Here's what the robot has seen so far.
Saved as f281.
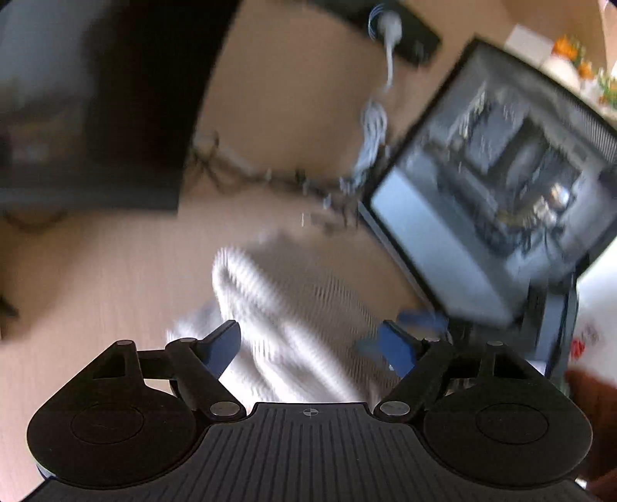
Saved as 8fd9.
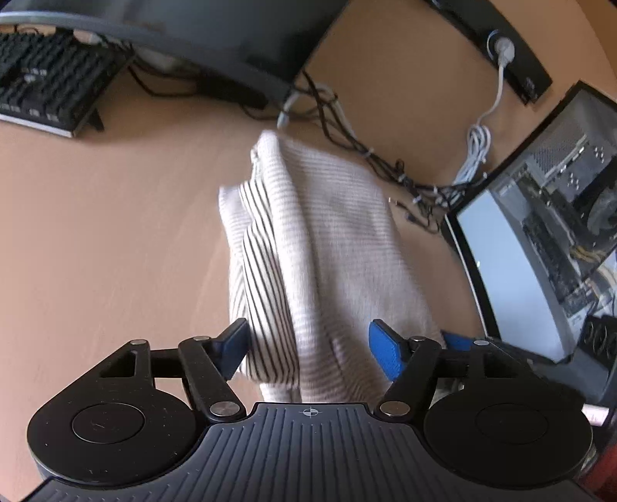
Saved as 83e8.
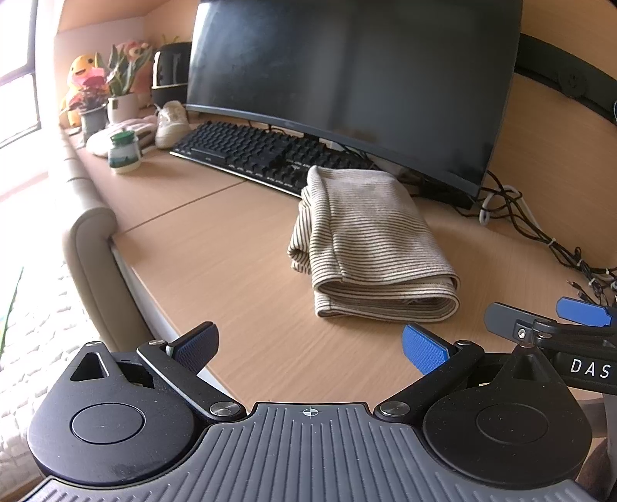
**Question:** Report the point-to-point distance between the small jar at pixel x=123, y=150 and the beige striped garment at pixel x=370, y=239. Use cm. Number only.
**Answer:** 52.0

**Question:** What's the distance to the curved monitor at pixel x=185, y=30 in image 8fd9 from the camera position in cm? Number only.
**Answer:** 18.9

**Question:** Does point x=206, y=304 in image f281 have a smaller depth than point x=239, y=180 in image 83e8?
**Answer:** yes

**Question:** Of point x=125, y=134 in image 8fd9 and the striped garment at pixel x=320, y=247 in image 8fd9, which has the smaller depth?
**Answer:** striped garment at pixel x=320, y=247 in image 8fd9

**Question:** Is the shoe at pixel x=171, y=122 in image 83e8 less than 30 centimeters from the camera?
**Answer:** no

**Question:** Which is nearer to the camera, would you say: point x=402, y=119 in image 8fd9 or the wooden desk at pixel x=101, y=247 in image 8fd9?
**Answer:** wooden desk at pixel x=101, y=247 in image 8fd9

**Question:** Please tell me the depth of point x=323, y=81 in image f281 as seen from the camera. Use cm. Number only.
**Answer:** 37.9

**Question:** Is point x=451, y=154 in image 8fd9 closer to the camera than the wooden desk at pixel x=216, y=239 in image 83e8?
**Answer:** no

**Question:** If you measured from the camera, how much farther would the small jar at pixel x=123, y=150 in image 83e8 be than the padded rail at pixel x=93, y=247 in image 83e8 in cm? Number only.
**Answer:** 16.1

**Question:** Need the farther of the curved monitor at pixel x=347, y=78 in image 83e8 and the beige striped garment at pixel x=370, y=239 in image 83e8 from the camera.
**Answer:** curved monitor

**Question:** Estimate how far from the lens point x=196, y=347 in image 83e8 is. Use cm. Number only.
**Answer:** 11.2

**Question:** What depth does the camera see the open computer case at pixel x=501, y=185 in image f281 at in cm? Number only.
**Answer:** 33.7

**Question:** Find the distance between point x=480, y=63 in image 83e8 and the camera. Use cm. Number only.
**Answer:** 26.4

